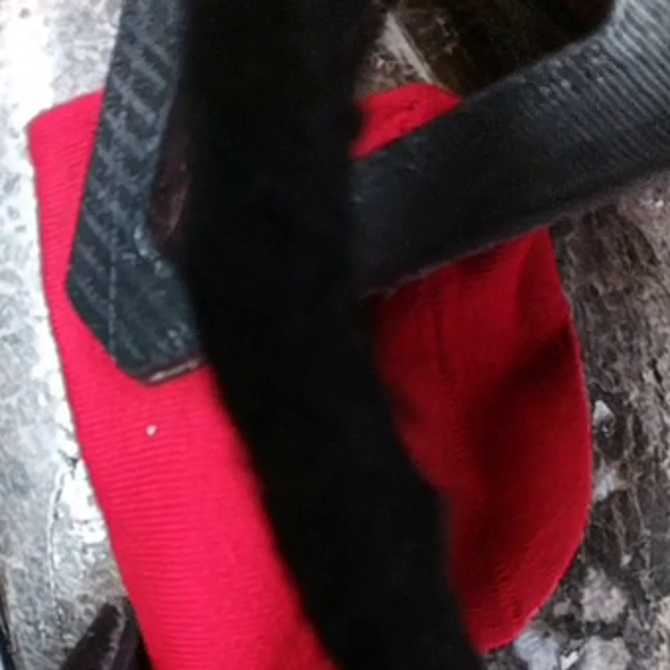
<question>The bundled bright red fabric sock is on the left or the right of the end effector?</question>
<answer>right</answer>
<question>How much more forward travel do the fingers need to be level with the bundled bright red fabric sock (inches)?</question>
<answer>1.1</answer>
